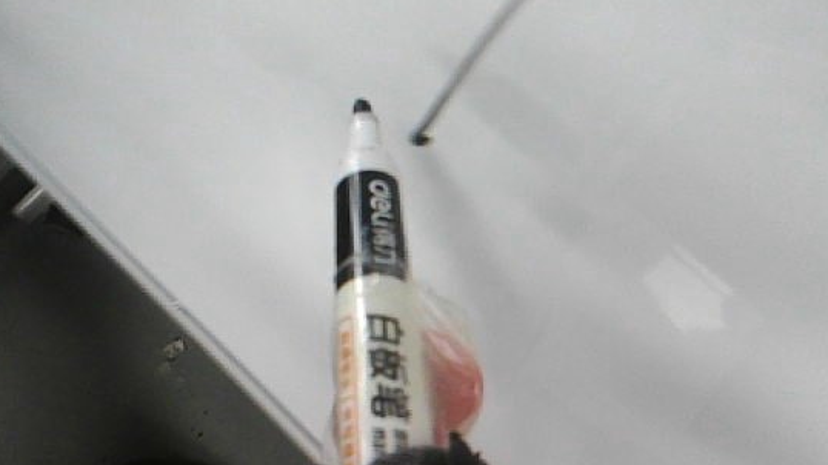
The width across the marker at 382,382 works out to 0.5 inches.
